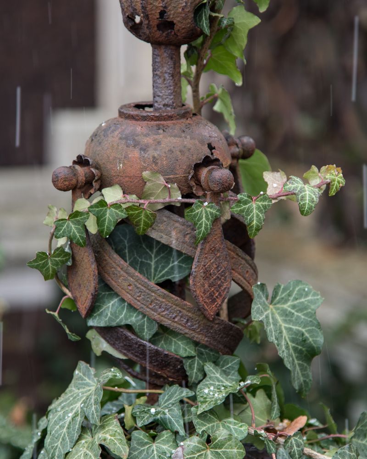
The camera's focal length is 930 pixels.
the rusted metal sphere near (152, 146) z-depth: 27.7 inches.
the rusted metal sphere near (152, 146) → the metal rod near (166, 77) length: 2.7 inches.
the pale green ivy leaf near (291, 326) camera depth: 28.9 inches.
